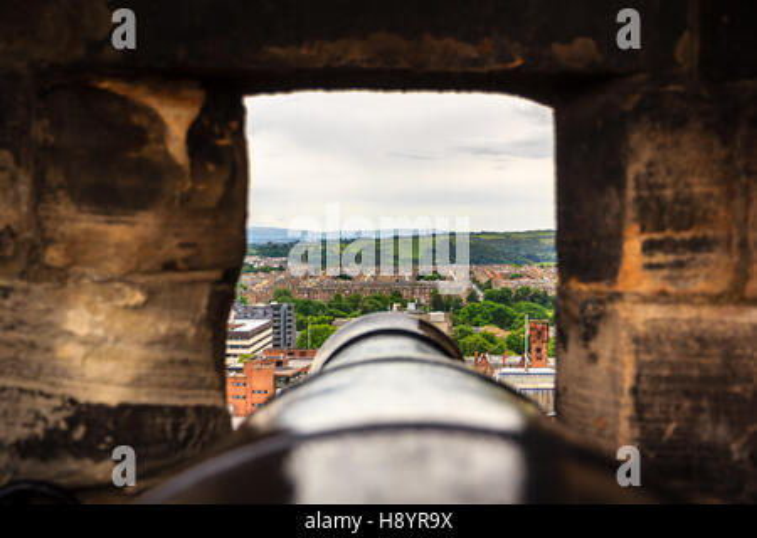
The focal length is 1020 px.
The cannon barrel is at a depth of 85.8 centimeters.
